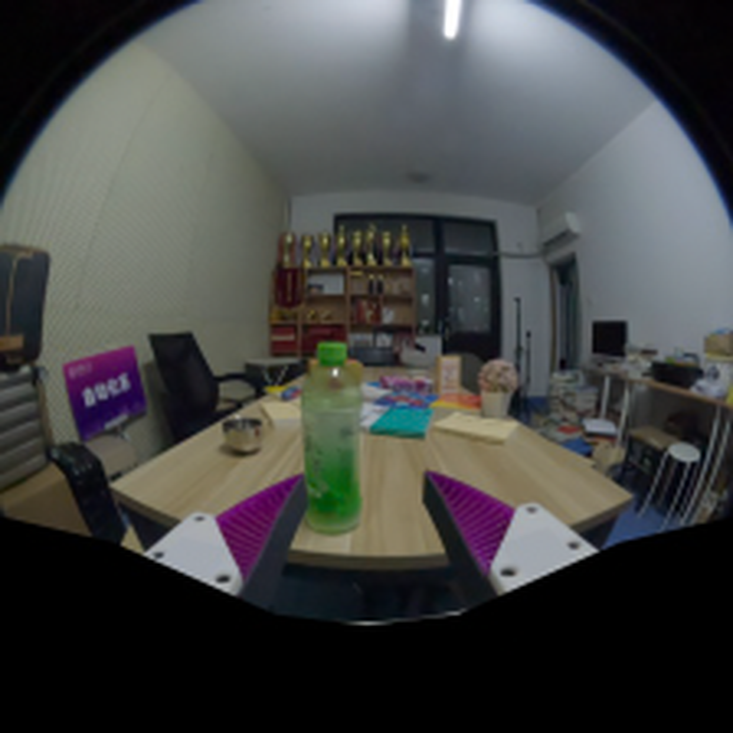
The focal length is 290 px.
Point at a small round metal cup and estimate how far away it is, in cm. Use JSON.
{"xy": [240, 433], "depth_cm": 47.5}
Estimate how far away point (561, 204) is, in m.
2.60
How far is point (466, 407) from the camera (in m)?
0.81
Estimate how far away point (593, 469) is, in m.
0.36
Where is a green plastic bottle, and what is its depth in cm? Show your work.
Position in the image: (332, 387)
Edges: (305, 436), (358, 436)
Size in pixels = 358 - 305 = 53 px
Actual size: about 5.2 cm
Distance from the camera = focal length * actual size / size in pixels = 290 * 5.2 / 53 = 28.5 cm
